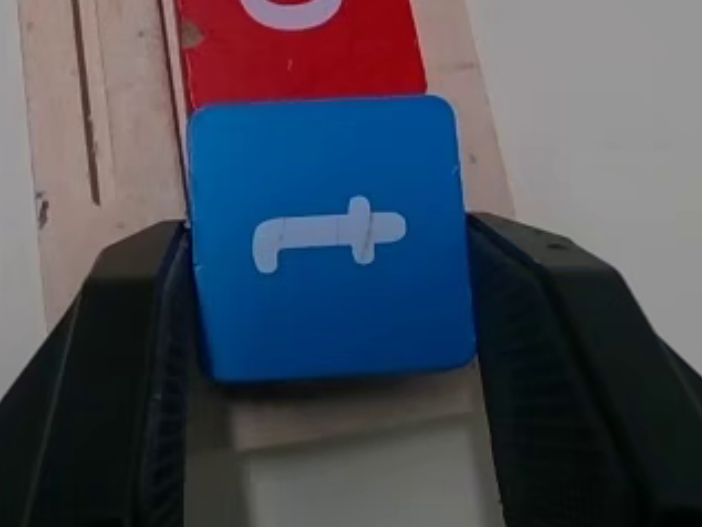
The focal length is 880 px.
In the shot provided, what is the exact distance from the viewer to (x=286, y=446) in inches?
4.12

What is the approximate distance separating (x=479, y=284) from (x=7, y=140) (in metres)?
0.062

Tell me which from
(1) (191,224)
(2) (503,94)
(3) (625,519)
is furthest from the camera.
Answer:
(2) (503,94)

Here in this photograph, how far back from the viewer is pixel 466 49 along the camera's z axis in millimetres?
120

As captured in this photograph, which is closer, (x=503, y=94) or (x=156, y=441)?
(x=156, y=441)

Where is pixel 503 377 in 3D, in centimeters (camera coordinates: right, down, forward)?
(1.4, 1.1, 8.8)

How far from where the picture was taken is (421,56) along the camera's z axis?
108mm

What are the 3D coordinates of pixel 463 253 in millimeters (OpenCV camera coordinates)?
(12, -1, 94)

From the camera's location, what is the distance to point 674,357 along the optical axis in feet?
0.251

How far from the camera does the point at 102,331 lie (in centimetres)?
7.2

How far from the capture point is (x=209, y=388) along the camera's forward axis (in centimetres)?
10.4

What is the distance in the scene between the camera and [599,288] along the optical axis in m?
0.079

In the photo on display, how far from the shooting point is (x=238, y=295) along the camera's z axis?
0.089 metres

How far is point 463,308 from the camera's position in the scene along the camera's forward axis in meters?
0.094

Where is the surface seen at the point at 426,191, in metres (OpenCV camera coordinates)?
(0.008, -0.008, 0.094)

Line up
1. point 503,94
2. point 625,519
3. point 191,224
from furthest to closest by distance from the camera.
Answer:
point 503,94 → point 191,224 → point 625,519

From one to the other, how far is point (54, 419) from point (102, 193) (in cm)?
4.4

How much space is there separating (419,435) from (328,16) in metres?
0.051

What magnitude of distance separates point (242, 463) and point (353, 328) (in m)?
0.025

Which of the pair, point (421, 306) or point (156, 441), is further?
point (421, 306)

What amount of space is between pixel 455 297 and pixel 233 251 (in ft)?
0.077

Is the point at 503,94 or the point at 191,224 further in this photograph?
the point at 503,94

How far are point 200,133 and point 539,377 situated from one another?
0.041 m
